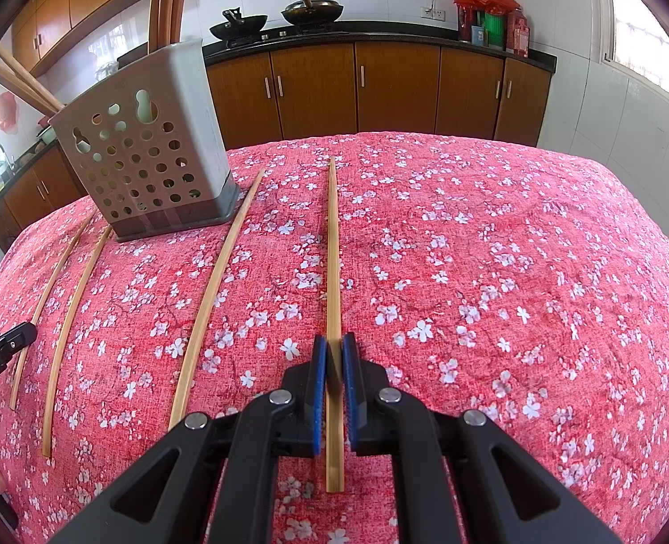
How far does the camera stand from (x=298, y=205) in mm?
208

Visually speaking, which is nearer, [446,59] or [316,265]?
[316,265]

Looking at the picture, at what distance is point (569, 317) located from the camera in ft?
0.404

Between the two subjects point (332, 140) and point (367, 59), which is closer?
point (332, 140)

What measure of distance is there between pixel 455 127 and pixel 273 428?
157.5cm

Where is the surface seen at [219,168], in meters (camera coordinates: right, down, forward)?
(-0.090, -0.081, 0.191)

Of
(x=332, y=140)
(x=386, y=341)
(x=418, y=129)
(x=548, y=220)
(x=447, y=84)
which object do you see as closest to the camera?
(x=386, y=341)

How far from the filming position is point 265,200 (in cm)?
21.7

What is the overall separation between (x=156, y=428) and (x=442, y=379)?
14.2 centimetres

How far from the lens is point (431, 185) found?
8.68 inches

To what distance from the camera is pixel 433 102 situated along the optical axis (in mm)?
1129

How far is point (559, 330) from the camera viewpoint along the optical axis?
119mm

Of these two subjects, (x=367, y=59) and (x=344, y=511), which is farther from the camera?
(x=367, y=59)

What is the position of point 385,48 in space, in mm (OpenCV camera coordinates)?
(232, -1012, 924)

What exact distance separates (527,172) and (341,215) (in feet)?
0.782

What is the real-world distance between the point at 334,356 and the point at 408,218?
11.6 centimetres

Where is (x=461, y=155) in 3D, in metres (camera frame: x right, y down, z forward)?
(0.143, -0.132, 0.267)

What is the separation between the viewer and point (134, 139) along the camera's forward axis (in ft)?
0.443

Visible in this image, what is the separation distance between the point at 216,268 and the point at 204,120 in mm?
105

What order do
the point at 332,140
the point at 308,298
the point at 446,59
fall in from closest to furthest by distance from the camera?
the point at 308,298 → the point at 332,140 → the point at 446,59

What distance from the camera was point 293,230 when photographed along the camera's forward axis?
188 millimetres

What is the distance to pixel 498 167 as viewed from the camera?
0.822ft

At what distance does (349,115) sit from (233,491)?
55.51 inches
